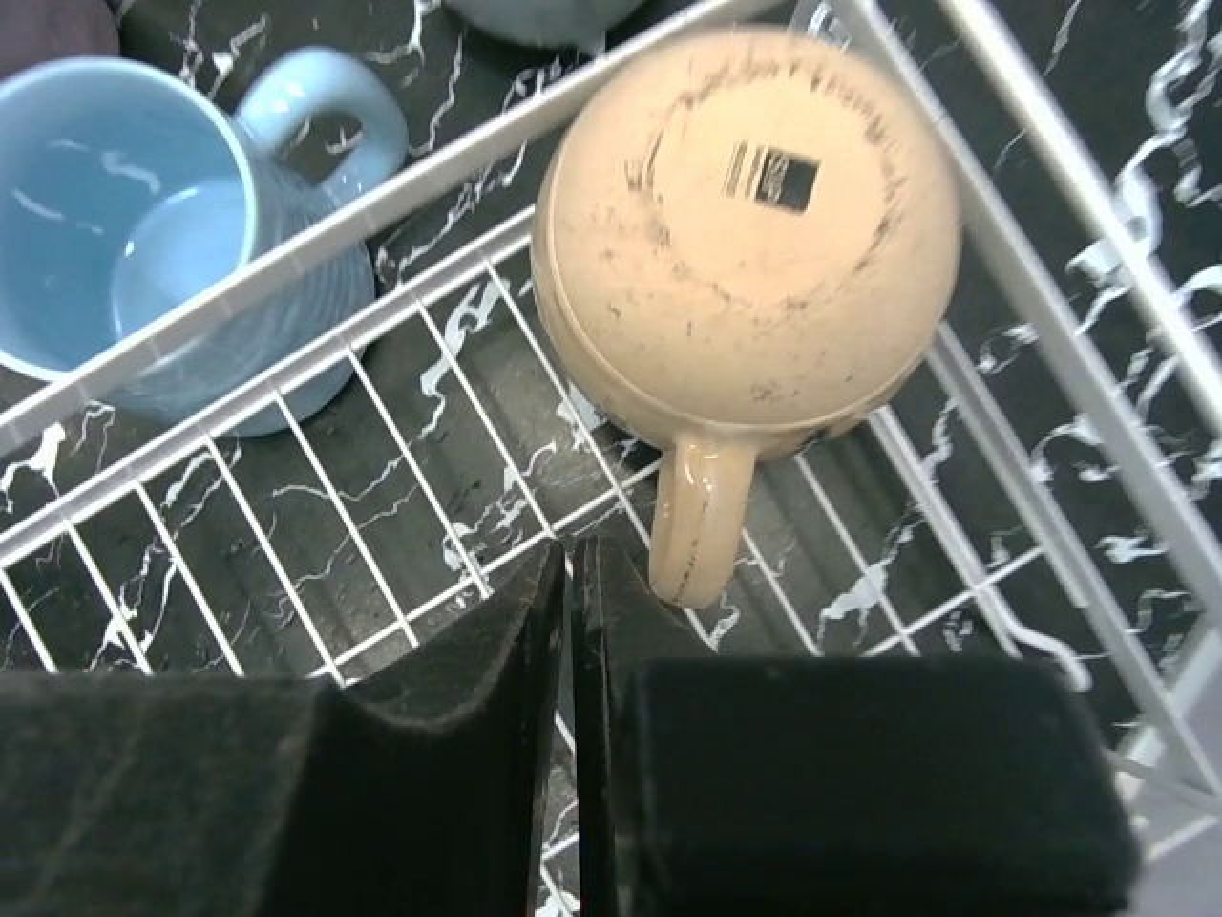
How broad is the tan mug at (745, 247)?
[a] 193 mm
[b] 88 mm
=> b
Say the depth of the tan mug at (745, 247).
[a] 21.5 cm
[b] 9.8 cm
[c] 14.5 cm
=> c
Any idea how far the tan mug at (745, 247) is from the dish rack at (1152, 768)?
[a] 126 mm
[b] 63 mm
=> a
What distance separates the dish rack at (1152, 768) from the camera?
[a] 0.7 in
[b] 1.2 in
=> b
